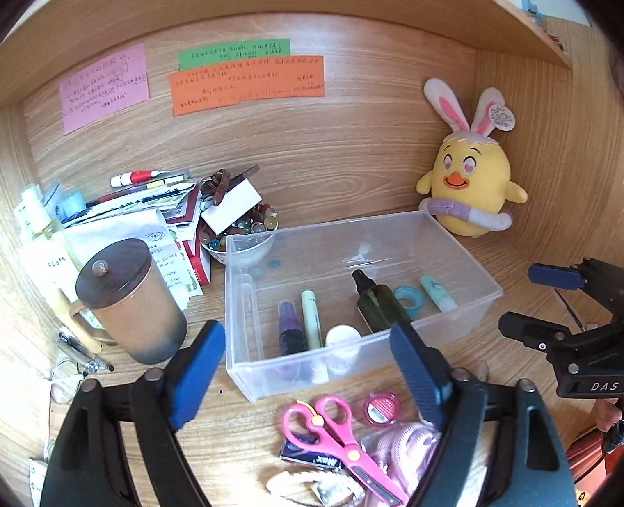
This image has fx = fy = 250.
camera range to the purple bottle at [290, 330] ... 233 mm
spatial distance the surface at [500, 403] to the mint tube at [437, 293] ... 247 mm
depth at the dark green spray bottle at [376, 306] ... 240 mm
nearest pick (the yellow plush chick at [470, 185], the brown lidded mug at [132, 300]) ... the brown lidded mug
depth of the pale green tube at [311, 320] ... 252 mm
